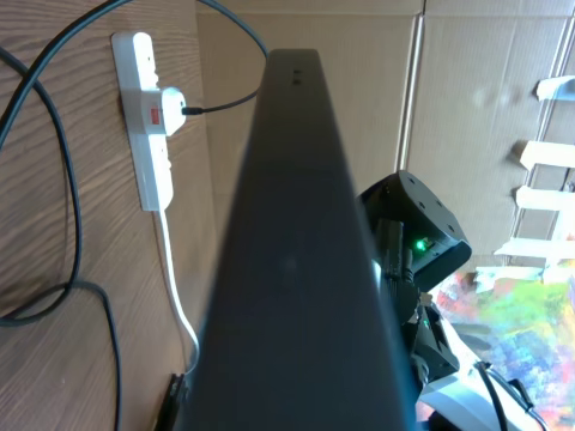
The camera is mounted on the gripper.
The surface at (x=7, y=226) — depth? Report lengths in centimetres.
Around 26 cm.
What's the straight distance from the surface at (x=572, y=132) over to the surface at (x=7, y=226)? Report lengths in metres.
That's roughly 1.06 m.
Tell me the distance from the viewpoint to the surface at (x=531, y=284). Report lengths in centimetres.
The surface at (x=531, y=284) sits about 105 cm away.
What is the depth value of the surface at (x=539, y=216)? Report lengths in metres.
Depth: 0.96 m.
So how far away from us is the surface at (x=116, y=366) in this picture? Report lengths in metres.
Maybe 0.42 m.
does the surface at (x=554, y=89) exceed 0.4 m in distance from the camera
Yes.
